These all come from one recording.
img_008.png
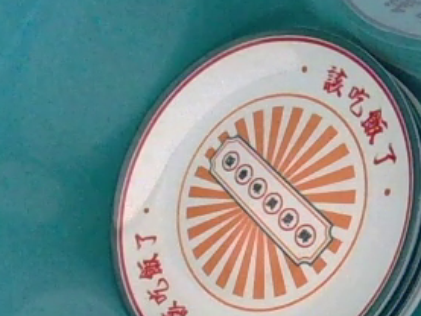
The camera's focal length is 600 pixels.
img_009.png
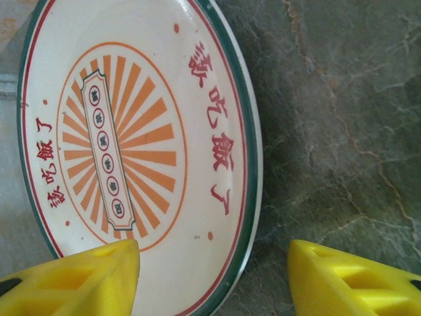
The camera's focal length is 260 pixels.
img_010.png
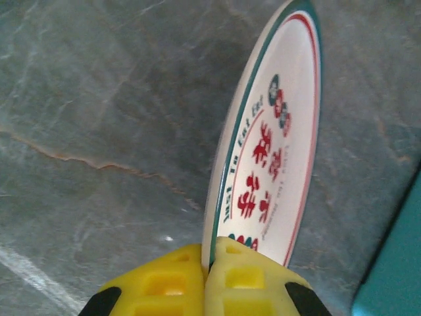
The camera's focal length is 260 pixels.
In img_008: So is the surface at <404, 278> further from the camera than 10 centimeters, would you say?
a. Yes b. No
a
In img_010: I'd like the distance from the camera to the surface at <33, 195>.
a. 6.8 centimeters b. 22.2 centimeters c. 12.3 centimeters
c
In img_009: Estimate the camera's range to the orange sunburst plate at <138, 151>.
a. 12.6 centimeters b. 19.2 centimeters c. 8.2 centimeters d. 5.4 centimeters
a
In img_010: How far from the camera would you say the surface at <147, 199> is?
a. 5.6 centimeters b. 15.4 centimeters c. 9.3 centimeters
b
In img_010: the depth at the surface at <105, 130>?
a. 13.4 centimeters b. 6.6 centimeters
a
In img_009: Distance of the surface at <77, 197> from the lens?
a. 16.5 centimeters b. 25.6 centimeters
a
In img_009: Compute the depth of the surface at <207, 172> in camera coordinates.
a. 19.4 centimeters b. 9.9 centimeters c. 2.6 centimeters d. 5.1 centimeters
b
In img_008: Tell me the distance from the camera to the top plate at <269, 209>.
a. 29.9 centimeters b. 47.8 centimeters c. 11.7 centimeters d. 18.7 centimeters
a
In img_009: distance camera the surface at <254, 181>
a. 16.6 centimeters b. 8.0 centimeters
b
